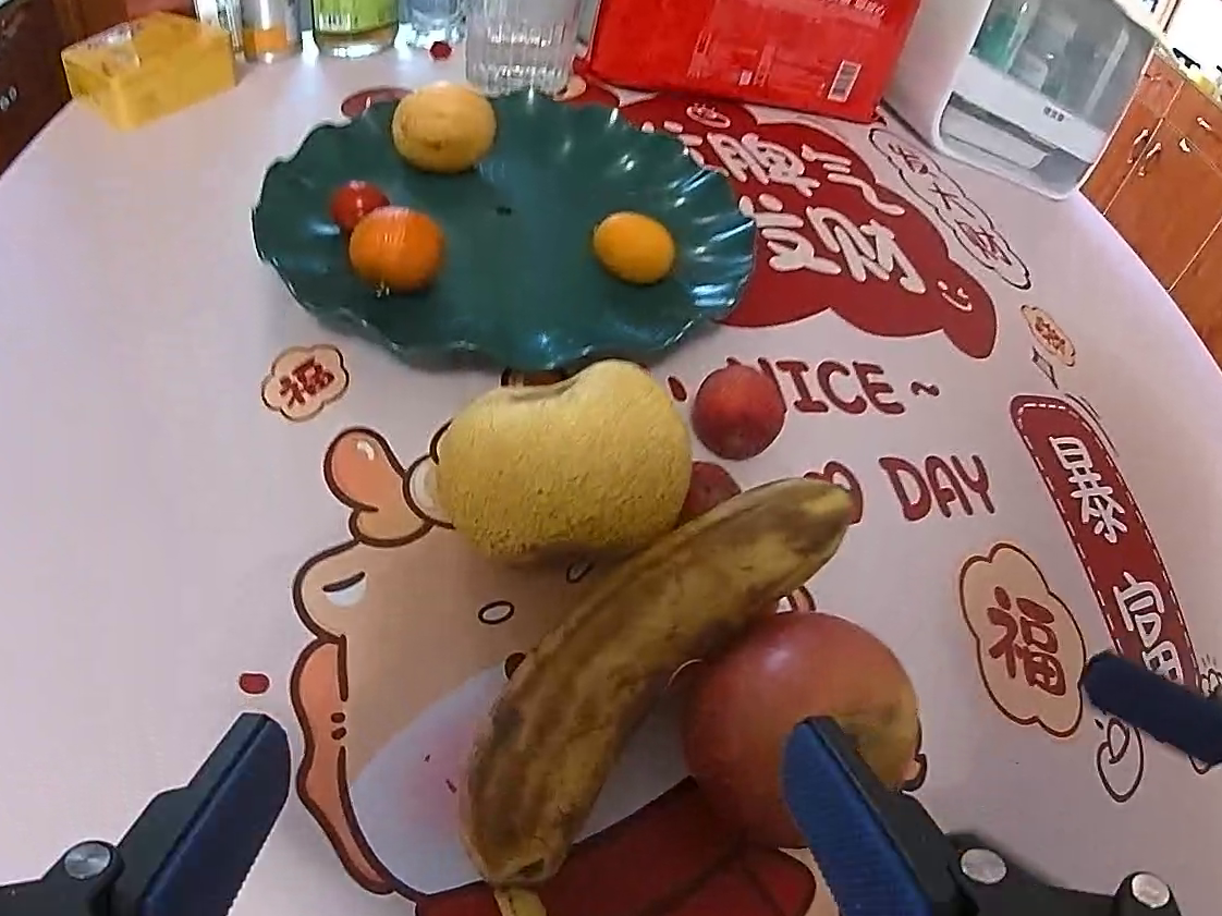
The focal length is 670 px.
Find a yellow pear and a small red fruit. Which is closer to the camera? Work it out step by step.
Yellow pear: pixel (566, 466), depth ≈ 17.0 cm
Small red fruit: pixel (735, 411), depth ≈ 23.0 cm
Compare the depths: 17.0 < 23.0
Closer: yellow pear
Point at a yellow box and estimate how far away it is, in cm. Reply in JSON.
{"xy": [143, 63], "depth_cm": 32.8}
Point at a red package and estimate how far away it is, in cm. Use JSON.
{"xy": [741, 12], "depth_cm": 35.8}
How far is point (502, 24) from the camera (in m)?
0.356
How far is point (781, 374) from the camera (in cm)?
28.1
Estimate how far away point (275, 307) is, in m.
0.271
